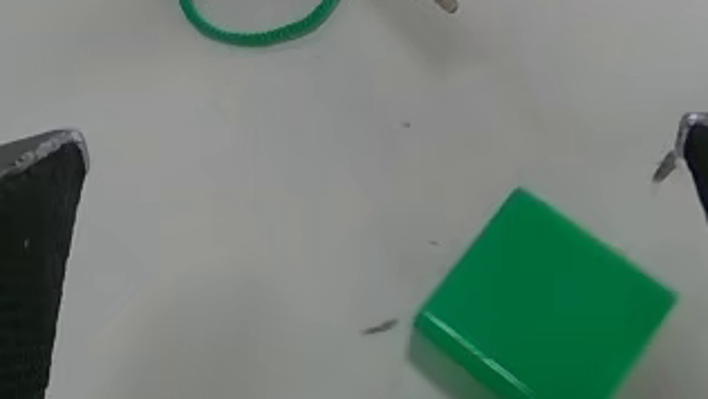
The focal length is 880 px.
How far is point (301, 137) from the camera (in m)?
0.160
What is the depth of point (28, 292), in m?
0.081
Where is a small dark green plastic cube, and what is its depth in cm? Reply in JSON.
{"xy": [534, 330], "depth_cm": 11.8}
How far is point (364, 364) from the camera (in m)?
0.137
